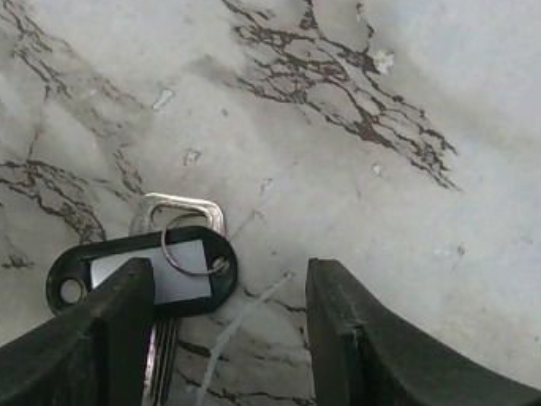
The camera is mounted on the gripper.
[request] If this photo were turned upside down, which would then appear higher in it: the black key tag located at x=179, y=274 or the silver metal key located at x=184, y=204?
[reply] The black key tag.
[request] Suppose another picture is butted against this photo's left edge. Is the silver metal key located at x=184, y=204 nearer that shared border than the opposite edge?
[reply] Yes.
